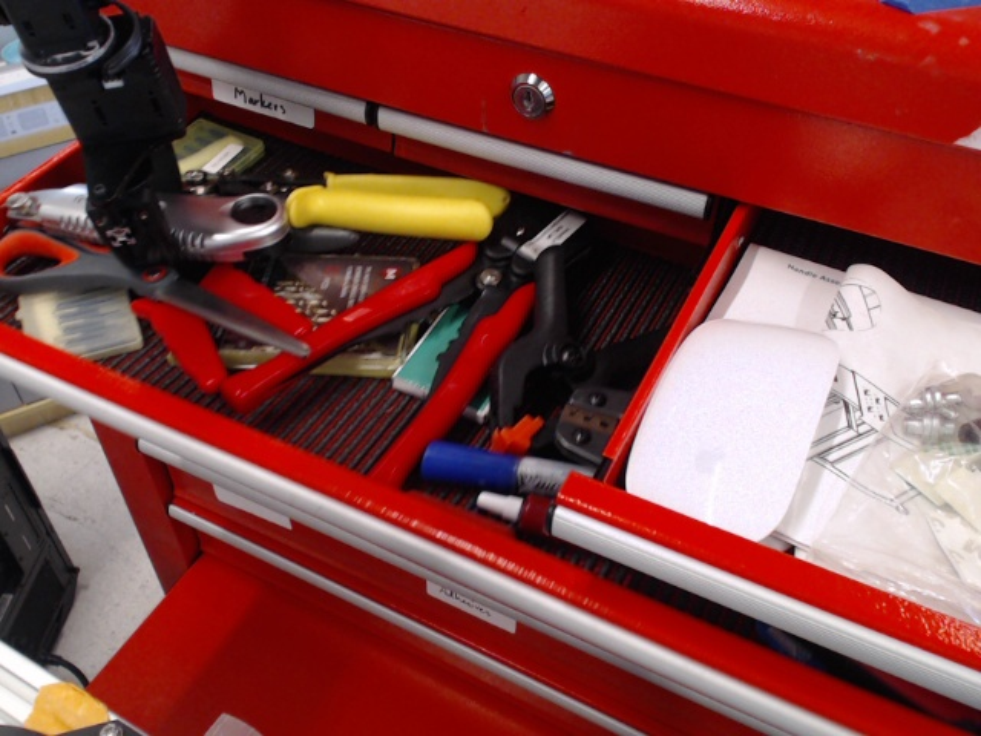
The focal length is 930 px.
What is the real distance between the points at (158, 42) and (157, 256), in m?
0.10
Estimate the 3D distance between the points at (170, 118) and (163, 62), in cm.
2.4
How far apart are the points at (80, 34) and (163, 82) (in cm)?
3.6
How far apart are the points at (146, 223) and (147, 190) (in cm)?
1.5
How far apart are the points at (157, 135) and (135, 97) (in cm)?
2.1
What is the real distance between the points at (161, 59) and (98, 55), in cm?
2.7
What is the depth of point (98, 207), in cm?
41.6
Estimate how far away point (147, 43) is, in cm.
39.1
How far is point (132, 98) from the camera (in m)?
0.40
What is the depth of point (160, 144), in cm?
42.0
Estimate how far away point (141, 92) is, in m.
0.40
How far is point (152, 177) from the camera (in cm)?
48.6
